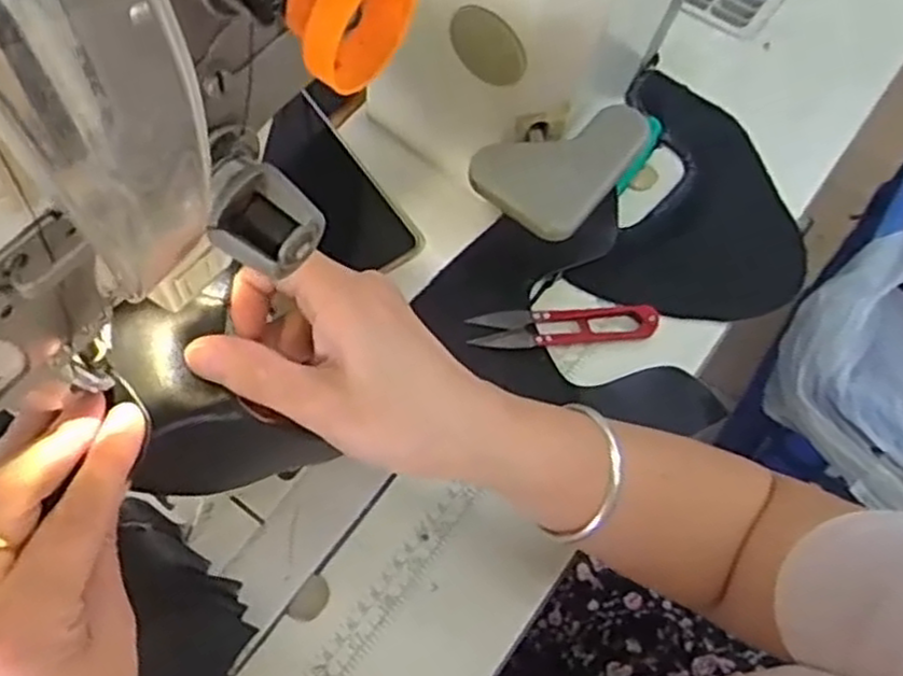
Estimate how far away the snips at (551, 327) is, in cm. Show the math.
Endpoints: (467, 324), (660, 315)
Real span ≈ 12.2 cm
Span in the image = √((660 − 467)² + (324 − 315)²) = 193 px
Focal length ≈ 800 px
Distance from the camera = focal length × real span ÷ span in the image = 800 × 12.2 ÷ 193 = 50.6 cm
